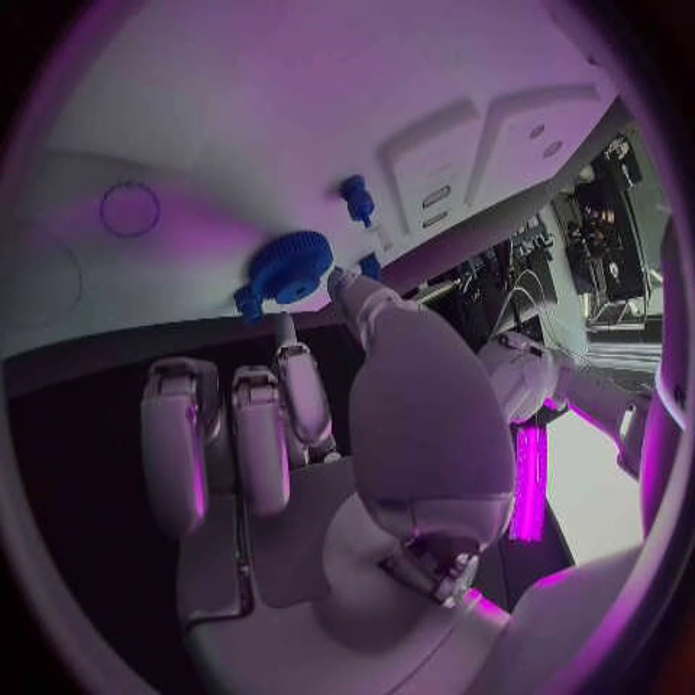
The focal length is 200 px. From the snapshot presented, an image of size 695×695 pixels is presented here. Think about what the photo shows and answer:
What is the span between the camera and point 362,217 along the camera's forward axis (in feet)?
0.319

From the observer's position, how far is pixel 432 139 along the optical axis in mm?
70

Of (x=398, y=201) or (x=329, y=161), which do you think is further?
(x=398, y=201)

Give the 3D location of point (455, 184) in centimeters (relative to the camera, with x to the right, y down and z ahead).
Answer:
(8.5, -9.8, 11.3)

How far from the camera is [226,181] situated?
0.059 m

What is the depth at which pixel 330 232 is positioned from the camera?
0.131 m

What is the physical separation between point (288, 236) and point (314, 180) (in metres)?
0.038

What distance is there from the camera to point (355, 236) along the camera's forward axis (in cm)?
15.3

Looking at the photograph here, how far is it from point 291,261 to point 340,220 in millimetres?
40

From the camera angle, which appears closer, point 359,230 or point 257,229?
point 257,229

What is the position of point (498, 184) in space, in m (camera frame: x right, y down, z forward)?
(0.148, -0.124, 0.125)

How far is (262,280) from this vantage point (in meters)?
0.121

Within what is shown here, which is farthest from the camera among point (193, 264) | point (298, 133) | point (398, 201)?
point (398, 201)

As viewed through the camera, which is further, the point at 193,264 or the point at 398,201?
the point at 398,201

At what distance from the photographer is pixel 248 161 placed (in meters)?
0.056

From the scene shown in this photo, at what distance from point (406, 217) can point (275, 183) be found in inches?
4.45

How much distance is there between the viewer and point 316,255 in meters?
0.126

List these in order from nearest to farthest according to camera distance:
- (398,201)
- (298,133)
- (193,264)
1. (298,133)
2. (193,264)
3. (398,201)

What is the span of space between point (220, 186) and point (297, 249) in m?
0.059

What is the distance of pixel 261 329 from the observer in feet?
0.890

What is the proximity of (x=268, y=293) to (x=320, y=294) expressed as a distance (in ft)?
0.389

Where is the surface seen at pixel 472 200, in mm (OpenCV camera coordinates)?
(128, -116, 146)

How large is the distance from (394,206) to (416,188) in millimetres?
23
